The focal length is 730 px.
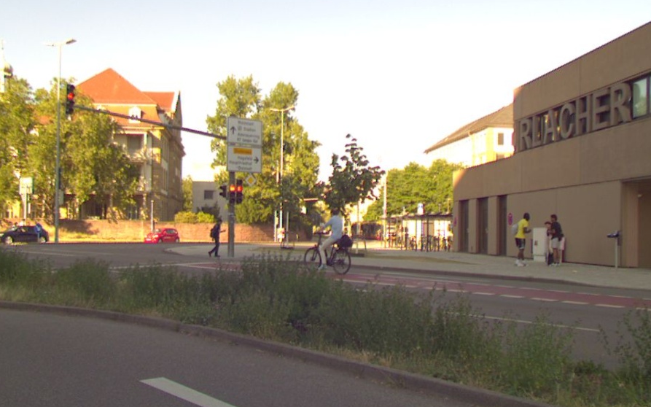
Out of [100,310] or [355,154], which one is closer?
[100,310]

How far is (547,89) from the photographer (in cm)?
3046

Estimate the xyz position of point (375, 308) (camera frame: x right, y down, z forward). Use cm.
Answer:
(54, 113, 804)

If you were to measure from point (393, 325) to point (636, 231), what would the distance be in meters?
19.3

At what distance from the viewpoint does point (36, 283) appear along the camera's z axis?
15.6m

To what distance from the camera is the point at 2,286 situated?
601 inches

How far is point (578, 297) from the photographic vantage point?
16.2m

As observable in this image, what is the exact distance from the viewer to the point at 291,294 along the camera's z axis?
959cm

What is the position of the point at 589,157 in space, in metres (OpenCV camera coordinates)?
(9.36, -1.60, 26.78)

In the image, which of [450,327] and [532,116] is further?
[532,116]

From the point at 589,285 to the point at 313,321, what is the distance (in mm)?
13115

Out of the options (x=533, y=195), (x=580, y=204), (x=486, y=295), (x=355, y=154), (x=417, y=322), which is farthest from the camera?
(x=355, y=154)

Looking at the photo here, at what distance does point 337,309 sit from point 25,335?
4.30 meters

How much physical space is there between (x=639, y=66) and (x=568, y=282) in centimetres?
779

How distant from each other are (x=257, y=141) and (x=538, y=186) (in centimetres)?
1218

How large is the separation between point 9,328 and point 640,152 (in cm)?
2009

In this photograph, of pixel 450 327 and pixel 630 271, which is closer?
pixel 450 327

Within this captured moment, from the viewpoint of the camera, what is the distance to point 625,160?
80.4 ft

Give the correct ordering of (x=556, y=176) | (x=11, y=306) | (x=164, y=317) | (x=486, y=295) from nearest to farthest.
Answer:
(x=164, y=317)
(x=11, y=306)
(x=486, y=295)
(x=556, y=176)

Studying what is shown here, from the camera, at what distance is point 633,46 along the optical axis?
23990mm

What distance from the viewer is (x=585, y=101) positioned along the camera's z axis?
27623 millimetres

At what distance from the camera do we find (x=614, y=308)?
46.4 feet

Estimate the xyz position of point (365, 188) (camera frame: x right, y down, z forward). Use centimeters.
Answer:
(179, -66, 3410)
